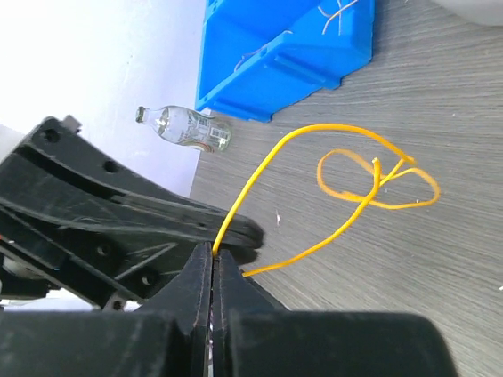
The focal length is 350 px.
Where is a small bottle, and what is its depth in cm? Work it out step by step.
Pixel: (179, 124)
Endpoints: (136, 114), (230, 138)
Size in the image = √((230 - 136)² + (138 - 114)²) = 97 px
Real size ≈ 17.0 cm
Distance from the camera = focal length · real size / size in the image = 350 · 17.0 / 97 = 61.3 cm
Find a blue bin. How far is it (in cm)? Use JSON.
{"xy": [268, 55], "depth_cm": 36.2}
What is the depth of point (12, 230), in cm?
16.0
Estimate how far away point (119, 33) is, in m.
0.679
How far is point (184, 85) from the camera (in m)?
0.761
